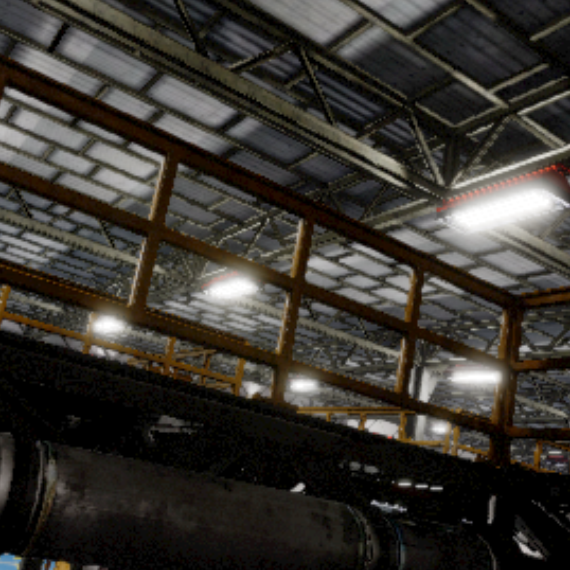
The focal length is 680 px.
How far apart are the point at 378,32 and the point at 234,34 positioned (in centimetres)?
181

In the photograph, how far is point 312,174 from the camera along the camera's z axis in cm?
1206

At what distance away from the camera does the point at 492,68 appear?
342 inches

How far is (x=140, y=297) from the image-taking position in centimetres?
362

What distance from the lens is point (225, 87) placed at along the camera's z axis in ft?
25.6

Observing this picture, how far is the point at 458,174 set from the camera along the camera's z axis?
958cm

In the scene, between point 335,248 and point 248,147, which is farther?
point 335,248

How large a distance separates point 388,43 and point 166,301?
49.8ft

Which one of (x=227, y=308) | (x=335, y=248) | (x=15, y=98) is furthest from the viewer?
(x=227, y=308)

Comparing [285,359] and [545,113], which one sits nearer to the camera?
[285,359]

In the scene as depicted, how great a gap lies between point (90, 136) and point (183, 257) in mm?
4446

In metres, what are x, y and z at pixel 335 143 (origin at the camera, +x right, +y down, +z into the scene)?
(0.59, -1.74, 8.59)

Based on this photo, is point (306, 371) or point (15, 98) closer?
point (306, 371)

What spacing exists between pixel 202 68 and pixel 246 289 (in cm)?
692

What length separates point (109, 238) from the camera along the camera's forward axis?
14756 mm

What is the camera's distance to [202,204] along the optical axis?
14.0 meters

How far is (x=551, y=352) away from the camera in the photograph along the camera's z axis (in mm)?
16448

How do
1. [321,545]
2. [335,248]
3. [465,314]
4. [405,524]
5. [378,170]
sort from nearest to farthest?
[321,545]
[405,524]
[378,170]
[335,248]
[465,314]

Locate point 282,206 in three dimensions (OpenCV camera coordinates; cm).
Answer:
(-3, -48, 430)

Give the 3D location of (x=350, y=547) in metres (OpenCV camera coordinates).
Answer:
(0.33, 1.38, 3.51)

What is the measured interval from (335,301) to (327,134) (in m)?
4.62

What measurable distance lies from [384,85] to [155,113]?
3.76 m

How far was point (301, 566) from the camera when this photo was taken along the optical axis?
3.34m
